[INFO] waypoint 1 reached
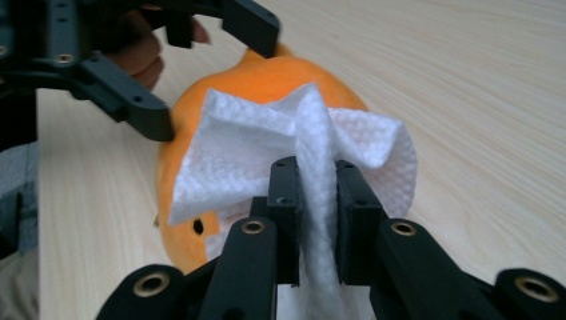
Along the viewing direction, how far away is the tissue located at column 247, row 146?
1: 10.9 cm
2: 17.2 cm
1
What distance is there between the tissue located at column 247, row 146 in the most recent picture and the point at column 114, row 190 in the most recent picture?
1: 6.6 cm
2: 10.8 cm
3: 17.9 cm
3
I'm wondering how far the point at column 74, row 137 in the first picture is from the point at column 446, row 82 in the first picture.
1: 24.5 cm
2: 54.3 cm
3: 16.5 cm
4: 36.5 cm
4
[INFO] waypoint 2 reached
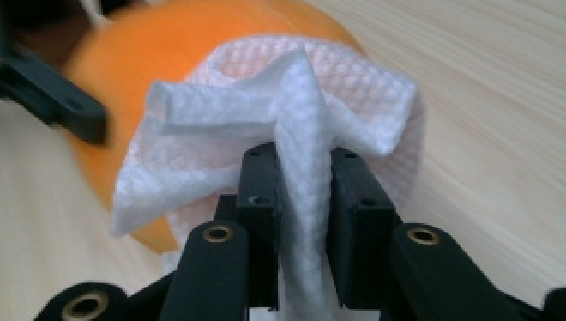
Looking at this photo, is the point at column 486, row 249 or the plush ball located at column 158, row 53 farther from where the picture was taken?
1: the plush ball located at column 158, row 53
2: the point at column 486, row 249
2
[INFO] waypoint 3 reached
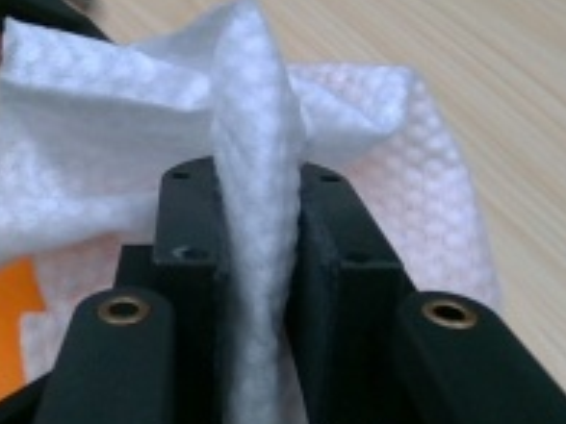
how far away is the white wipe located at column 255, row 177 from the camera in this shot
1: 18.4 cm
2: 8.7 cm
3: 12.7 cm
2
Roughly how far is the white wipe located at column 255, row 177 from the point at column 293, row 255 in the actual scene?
1.2 cm
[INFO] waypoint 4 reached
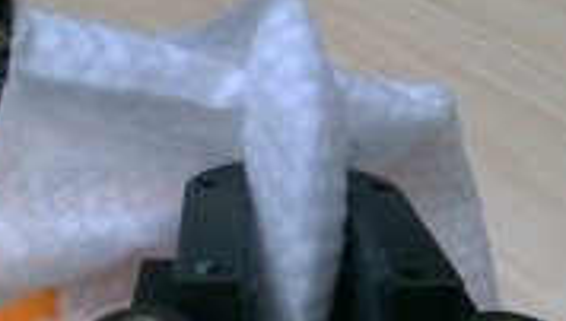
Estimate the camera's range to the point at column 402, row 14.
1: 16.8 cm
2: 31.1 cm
2
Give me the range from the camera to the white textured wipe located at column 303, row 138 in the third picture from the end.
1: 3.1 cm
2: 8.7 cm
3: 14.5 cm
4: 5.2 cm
2
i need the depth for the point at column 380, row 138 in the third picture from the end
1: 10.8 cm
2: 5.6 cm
1
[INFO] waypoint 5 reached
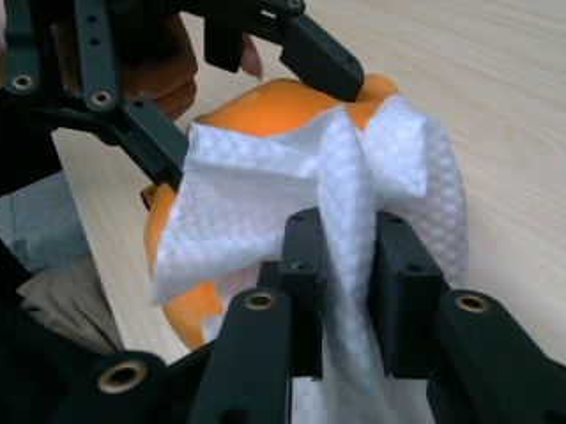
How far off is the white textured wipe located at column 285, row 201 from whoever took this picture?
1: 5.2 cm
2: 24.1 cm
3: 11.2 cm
3
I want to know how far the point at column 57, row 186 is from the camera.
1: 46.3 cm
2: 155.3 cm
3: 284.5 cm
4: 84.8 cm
2
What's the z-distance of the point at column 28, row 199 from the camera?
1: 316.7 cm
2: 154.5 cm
2
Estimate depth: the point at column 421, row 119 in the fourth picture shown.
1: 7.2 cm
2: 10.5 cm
2
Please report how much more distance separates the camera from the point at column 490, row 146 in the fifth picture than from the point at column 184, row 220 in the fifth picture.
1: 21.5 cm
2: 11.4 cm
2
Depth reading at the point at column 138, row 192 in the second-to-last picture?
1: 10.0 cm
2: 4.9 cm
1
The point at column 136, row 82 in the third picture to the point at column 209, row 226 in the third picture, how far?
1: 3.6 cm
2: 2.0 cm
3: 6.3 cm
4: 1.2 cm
1
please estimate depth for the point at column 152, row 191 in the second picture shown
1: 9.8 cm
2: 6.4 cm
1
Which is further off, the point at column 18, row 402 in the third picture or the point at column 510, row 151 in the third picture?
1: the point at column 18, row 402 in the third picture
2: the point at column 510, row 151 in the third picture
2
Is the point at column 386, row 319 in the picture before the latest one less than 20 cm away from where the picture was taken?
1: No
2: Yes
2
